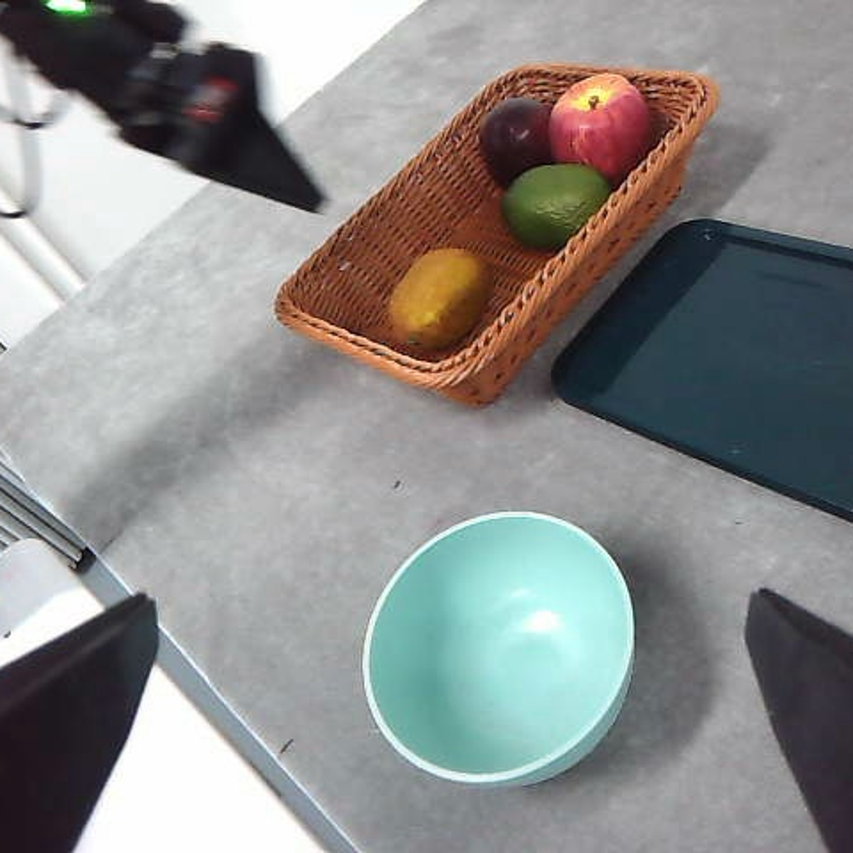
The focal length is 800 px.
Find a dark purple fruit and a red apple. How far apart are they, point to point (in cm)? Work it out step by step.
Dark purple fruit: pixel (518, 135), depth ≈ 55.6 cm
Red apple: pixel (601, 125), depth ≈ 51.7 cm
Difference across the image ≈ 5.1 cm
Depth difference = 55.6 − 51.7 = 3.9 cm
Straight-line distance = √(difference across the image² + depth difference²) = √(5.1² + 3.9²) = 6.4 cm
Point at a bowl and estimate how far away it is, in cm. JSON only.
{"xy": [500, 649], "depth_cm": 38.8}
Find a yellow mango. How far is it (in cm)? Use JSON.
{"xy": [438, 295], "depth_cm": 50.4}
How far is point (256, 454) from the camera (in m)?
0.549
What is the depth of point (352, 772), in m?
0.382
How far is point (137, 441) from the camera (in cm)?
60.5
